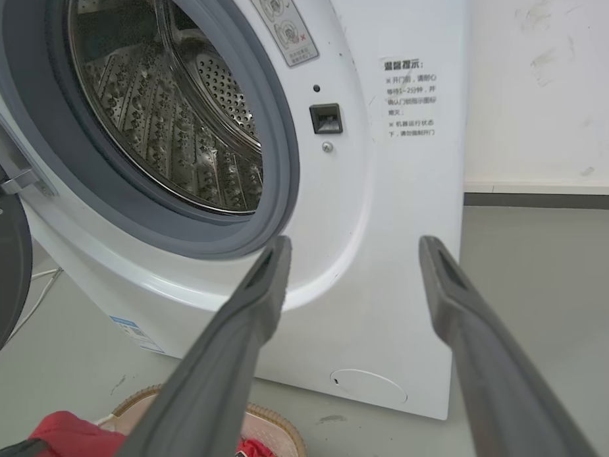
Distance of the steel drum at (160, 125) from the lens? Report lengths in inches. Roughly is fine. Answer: ~26 inches.
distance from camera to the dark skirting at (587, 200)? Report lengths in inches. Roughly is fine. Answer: ~28 inches.
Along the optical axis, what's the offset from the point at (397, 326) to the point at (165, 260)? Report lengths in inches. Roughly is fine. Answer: ~5 inches.
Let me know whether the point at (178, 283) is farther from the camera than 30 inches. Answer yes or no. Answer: No.
